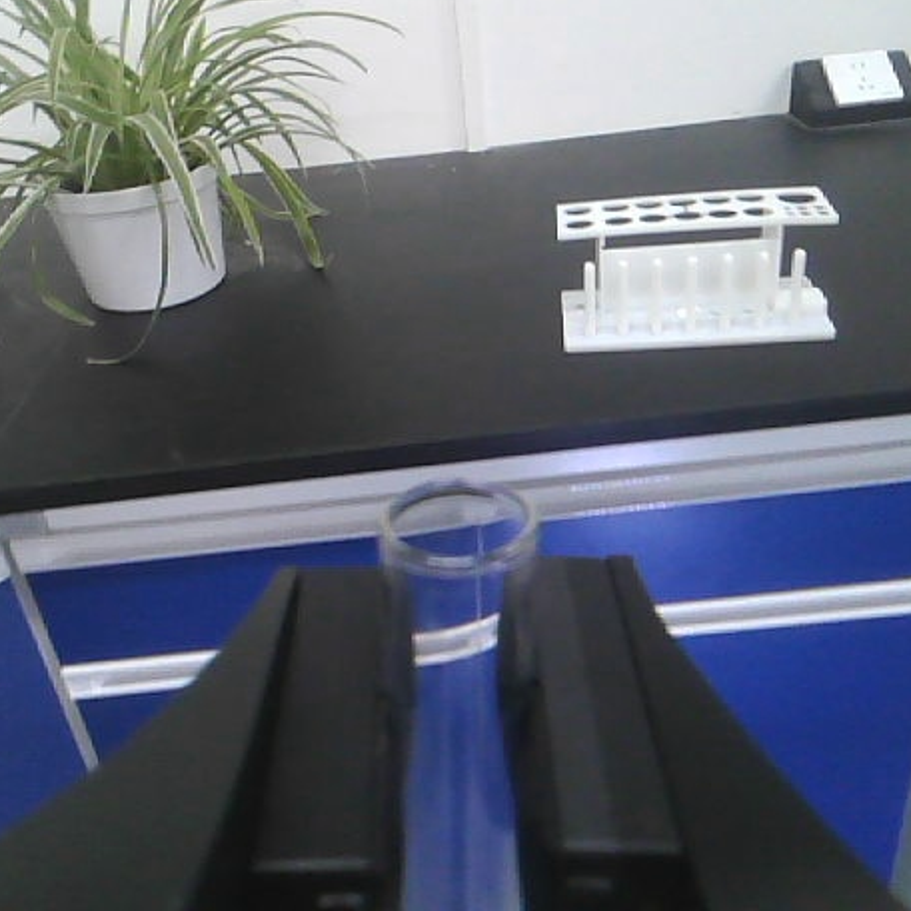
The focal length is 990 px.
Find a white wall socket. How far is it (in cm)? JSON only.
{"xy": [860, 76], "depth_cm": 129.3}
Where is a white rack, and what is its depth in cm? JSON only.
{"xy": [718, 290], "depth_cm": 84.1}
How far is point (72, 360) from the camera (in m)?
0.90
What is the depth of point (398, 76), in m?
1.31
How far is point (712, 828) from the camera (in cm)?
7.2
